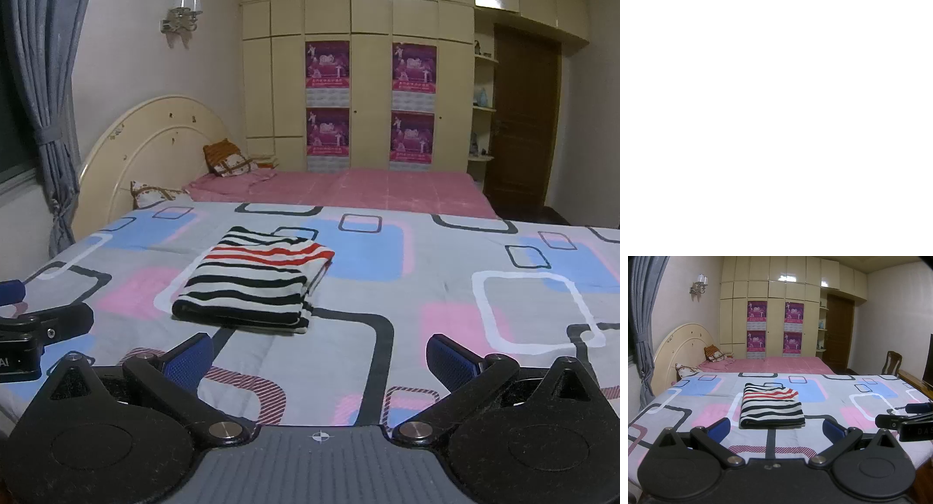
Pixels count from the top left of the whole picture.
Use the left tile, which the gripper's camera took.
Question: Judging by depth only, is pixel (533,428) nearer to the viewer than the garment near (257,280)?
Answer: Yes

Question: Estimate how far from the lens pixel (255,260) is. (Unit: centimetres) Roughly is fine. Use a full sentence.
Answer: Pixel (255,260) lies at roughly 57 centimetres from the camera.

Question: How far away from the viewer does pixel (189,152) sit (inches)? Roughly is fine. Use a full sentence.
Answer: Pixel (189,152) lies at roughly 78 inches from the camera.

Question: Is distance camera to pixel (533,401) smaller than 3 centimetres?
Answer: No

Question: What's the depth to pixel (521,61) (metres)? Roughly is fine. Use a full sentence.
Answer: Relative to the camera, pixel (521,61) sits at a depth of 2.42 metres.

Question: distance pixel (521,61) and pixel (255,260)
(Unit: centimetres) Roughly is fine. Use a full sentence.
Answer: The distance from pixel (521,61) to pixel (255,260) is 359 centimetres.

